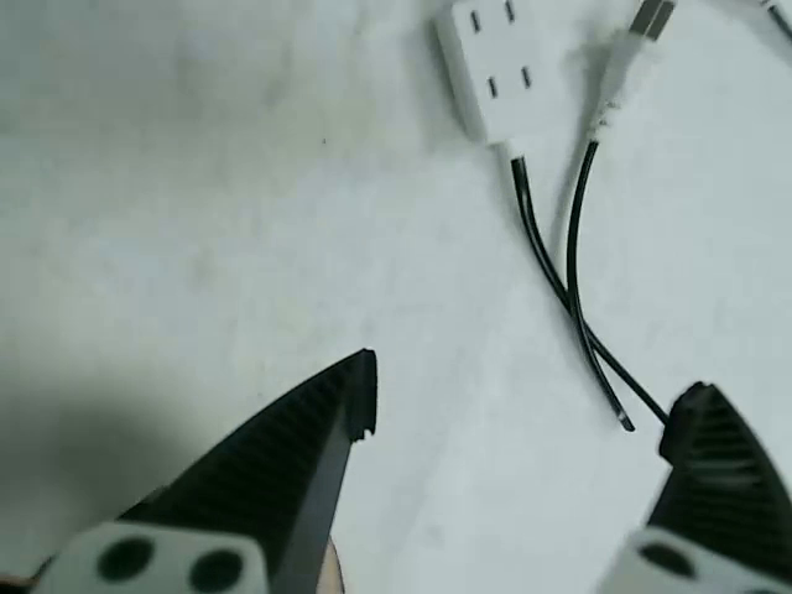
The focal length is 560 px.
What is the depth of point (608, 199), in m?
0.23
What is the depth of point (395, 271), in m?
0.23
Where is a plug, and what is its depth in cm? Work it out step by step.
Location: (485, 36)
Endpoints: (451, 79), (535, 57)
Apparent span = √((535 - 451)² + (79 - 57)²) = 87 px
True span ≈ 3.1 cm
Depth = focal length · true span / apparent span = 560 · 3.1 / 87 = 20.0 cm
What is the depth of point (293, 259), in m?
0.22
